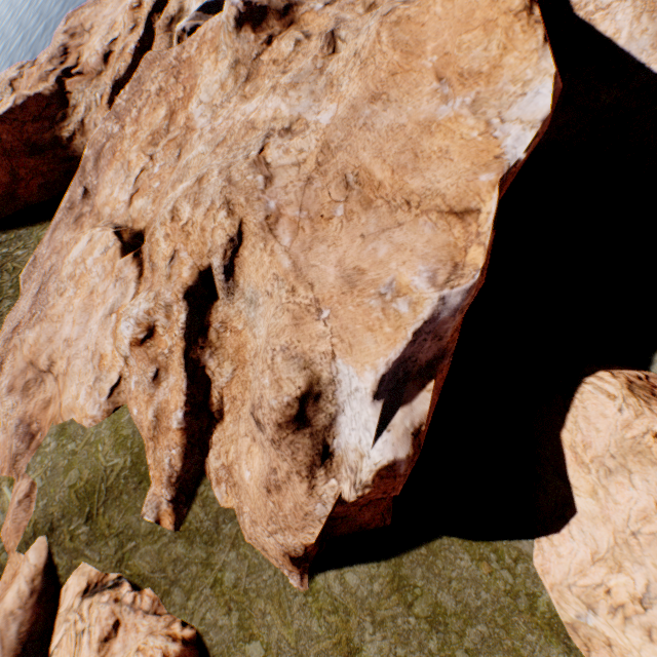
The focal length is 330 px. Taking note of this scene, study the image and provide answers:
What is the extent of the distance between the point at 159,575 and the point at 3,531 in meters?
9.36

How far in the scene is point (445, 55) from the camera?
14883 mm

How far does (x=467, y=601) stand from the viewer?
12656mm

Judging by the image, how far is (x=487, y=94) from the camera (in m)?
14.0

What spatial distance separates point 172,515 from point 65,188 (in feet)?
129

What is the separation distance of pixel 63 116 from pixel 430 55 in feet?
145

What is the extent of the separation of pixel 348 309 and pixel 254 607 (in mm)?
13494

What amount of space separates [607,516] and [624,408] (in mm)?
4028

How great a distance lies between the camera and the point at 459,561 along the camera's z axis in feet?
43.3

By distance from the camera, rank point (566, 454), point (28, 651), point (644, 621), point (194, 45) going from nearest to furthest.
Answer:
point (644, 621) → point (566, 454) → point (28, 651) → point (194, 45)

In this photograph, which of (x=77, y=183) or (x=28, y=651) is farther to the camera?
(x=77, y=183)

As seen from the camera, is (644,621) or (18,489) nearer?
(644,621)

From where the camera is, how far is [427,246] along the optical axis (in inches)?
522

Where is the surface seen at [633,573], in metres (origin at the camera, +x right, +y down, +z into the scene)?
(10.04, 8.05, 10.80)

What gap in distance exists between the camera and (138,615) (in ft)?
47.4

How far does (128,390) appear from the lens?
1889 cm

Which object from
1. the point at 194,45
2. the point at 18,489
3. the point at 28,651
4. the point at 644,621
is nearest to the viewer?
the point at 644,621

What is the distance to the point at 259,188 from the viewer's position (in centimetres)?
1706

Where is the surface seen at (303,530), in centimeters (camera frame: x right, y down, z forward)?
(-99, 791, 1288)

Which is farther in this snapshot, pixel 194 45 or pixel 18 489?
pixel 194 45

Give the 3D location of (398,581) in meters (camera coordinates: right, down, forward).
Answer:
(2.85, 10.27, 13.34)

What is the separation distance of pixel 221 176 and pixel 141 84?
65.0 ft

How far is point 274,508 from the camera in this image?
529 inches
